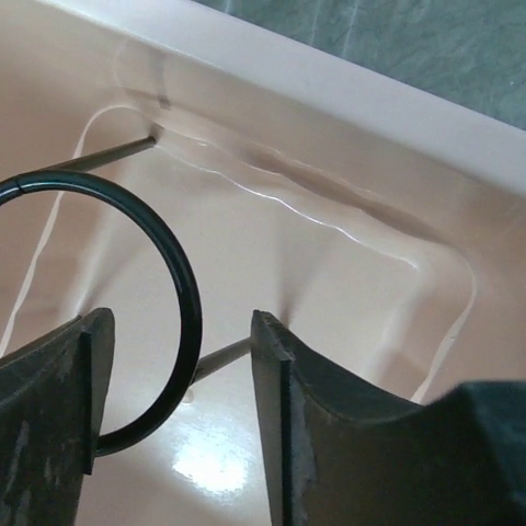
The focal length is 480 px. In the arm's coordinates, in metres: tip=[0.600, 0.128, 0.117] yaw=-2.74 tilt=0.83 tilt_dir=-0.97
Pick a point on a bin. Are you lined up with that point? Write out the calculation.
Bin: pixel (374, 252)
Spot straight below the gripper: (232, 285)
Error right in the image ~ 0.070 m
Error up in the image ~ 0.018 m
Image right, in the arm's axes = (cos(yaw), sin(yaw)) = (cos(-2.74), sin(-2.74)) = (-0.920, -0.391)
Image up, in the arm's axes = (-sin(yaw), cos(yaw)) = (0.391, -0.920)
Move = error right * image right + error up * image up = 0.070 * (-0.920, -0.391) + 0.018 * (0.391, -0.920) = (-0.057, -0.044) m
New position = tip + move = (0.600, 0.128) + (-0.057, -0.044) = (0.543, 0.084) m
Distance to move = sqrt((-0.057)**2 + (-0.044)**2) = 0.072 m
Lined up (within 0.02 m)? 0.072 >= 0.02, so no
